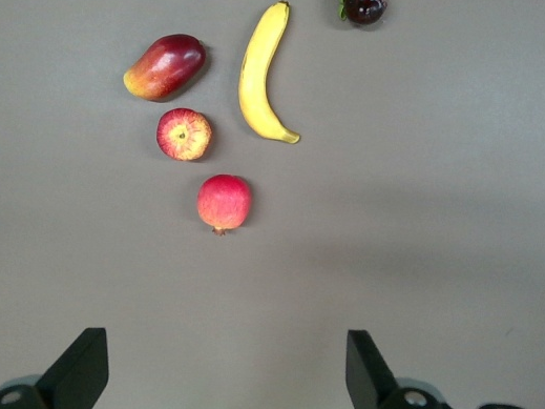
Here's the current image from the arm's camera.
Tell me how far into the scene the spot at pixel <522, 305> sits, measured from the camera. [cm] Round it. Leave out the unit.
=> 64
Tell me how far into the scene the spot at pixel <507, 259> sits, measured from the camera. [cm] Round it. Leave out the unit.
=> 63
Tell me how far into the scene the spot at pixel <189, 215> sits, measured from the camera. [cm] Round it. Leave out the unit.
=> 63
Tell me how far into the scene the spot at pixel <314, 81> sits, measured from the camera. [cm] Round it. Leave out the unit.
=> 59
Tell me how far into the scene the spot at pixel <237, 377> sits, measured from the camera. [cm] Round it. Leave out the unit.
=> 68
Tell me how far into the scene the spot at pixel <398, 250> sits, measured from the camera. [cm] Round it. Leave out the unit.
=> 63
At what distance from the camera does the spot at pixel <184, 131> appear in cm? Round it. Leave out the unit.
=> 54
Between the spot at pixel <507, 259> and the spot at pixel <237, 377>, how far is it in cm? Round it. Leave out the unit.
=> 46
